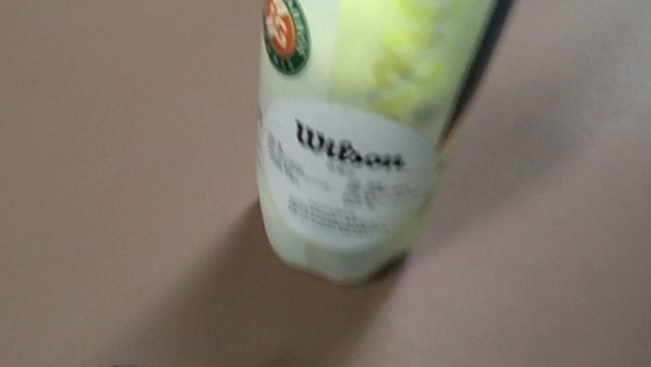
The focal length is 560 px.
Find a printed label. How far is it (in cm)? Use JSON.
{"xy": [350, 172], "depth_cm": 17.6}
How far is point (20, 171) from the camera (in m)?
0.251
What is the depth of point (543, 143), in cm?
30.8
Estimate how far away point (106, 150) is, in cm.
26.5
